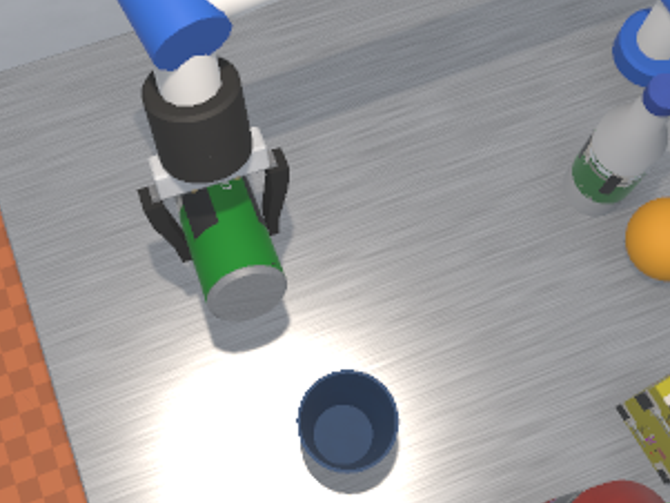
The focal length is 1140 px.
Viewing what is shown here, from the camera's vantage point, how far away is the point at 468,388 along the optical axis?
103.7cm

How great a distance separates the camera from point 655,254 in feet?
3.329

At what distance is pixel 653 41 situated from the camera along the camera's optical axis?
1.069m

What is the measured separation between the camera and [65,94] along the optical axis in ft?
3.612

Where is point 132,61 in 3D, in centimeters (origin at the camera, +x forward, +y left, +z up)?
(111.3, 19.9, 18.7)

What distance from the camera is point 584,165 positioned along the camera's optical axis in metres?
1.013

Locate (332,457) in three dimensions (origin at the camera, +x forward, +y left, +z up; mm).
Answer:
(1012, 2, -181)

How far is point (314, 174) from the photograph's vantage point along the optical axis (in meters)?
1.087

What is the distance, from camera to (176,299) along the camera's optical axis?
1.050 m

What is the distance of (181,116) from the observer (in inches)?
30.72

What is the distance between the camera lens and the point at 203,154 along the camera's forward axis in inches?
31.75
